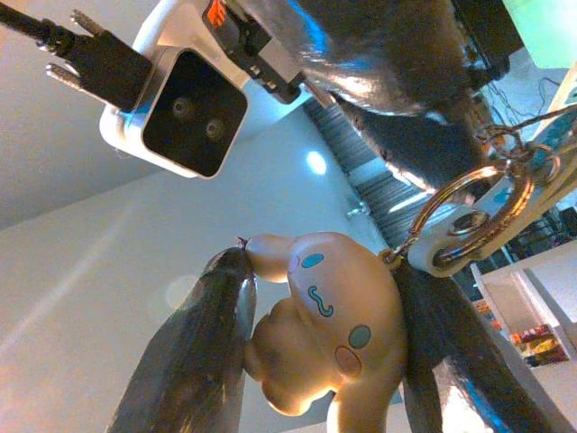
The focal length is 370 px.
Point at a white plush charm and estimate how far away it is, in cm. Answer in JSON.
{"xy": [334, 337], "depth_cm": 6.9}
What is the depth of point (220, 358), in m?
0.068
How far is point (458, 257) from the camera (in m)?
0.079
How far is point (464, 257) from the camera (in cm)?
7.9
